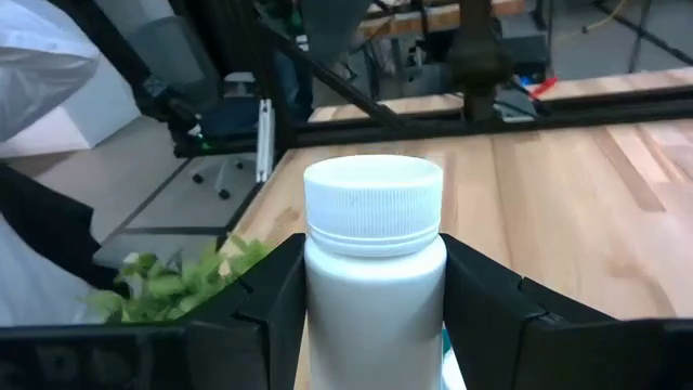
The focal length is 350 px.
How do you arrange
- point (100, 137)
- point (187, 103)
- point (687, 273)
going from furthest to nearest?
point (100, 137) > point (187, 103) > point (687, 273)

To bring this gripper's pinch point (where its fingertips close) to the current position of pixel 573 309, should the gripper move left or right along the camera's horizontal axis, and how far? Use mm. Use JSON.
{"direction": "right", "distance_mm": 31}

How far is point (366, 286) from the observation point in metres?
0.077

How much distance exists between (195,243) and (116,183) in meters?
1.303

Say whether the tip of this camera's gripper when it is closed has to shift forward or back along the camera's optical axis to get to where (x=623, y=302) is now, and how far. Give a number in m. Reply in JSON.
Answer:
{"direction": "forward", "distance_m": 0.202}

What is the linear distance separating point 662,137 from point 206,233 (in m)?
1.909

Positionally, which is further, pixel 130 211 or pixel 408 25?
pixel 130 211

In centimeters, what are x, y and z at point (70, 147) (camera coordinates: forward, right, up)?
(333.8, -262.0, 42.3)

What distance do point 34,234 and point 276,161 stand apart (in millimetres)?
660

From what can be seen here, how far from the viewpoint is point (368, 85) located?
168.5cm

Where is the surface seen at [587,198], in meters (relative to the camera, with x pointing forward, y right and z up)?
(0.421, 0.292, -0.008)

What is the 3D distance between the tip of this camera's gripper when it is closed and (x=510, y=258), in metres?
0.321

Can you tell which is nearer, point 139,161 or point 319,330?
point 319,330

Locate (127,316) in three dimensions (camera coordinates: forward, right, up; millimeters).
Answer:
(226, -141, -81)

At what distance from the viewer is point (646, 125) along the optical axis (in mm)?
510

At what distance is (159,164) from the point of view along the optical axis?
9.270ft

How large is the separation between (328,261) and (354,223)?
1.2 centimetres

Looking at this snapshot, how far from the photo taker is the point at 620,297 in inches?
12.43

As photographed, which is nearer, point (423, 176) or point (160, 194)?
point (423, 176)

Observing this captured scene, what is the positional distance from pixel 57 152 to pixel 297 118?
3936mm

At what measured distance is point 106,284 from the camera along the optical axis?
1023mm

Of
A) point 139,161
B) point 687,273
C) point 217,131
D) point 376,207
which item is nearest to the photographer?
point 376,207

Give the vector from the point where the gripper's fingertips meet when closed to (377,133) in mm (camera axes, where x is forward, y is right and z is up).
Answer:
(531, 49, 124)

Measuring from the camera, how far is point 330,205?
0.252 feet

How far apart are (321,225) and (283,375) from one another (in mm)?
32

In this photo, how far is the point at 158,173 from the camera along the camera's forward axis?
267.3cm

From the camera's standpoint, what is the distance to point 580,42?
9.773ft
